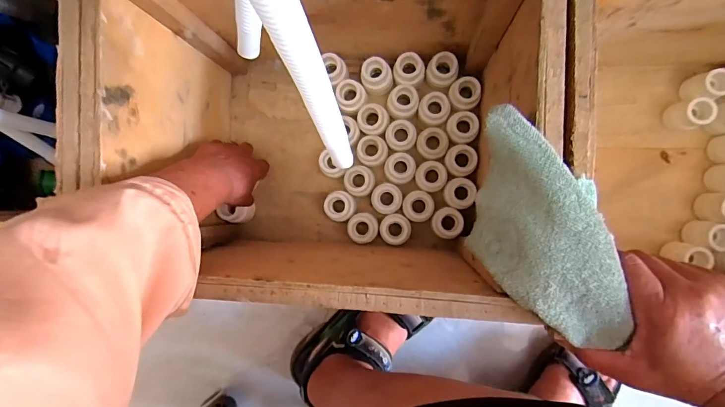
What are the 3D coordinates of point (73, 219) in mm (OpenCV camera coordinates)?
(-167, 9, 224)

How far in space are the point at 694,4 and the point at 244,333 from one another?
67.7 centimetres

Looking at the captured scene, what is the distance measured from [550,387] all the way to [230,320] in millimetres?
465

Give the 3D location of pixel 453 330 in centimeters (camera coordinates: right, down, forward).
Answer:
(13.2, 18.7, 56.6)

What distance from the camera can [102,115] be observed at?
1.130ft

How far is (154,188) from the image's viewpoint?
30.3 cm

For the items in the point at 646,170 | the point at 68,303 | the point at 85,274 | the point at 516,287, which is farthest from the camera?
the point at 646,170

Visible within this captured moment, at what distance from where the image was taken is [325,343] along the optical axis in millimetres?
519

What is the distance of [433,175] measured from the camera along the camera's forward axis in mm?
546

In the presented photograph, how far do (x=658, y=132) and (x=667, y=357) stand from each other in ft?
1.32

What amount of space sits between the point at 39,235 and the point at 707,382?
16.33 inches

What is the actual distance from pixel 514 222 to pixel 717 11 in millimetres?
321

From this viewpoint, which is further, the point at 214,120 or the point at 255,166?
the point at 214,120

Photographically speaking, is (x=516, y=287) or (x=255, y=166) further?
(x=255, y=166)

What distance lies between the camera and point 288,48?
0.545 ft

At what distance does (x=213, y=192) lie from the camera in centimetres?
37.3

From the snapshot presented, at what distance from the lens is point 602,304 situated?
271mm

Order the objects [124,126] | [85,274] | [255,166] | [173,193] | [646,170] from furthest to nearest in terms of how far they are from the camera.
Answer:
[646,170], [255,166], [124,126], [173,193], [85,274]

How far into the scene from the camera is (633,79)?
540 mm

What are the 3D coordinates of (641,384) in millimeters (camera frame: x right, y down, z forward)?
(201, 131, 278)

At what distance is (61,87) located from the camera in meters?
0.35

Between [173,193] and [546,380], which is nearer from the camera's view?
[173,193]

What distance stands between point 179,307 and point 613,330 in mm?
328
